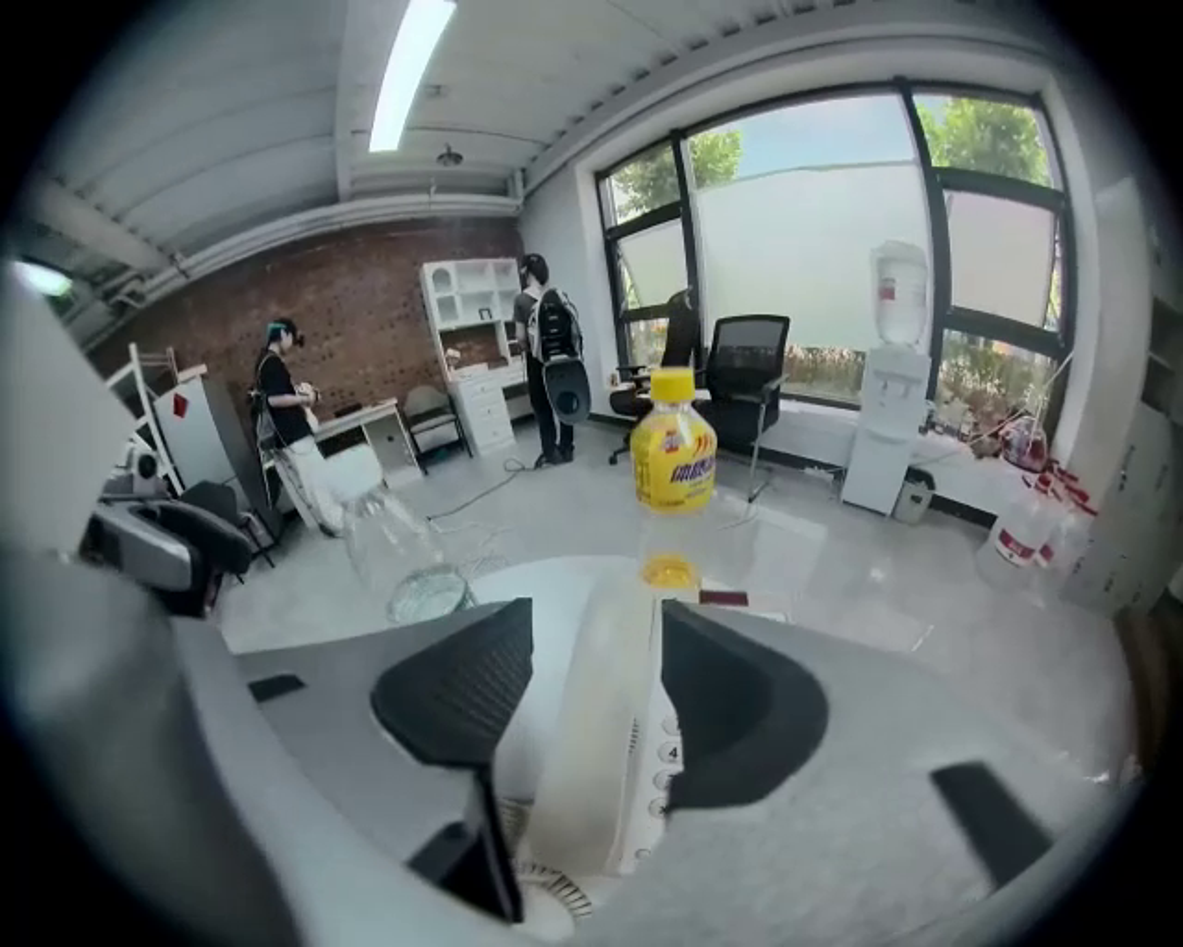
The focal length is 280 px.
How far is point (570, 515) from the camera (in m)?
1.64
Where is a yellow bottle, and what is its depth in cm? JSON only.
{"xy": [671, 444], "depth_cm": 18.5}
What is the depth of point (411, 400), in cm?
260.0
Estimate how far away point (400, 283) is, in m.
2.23
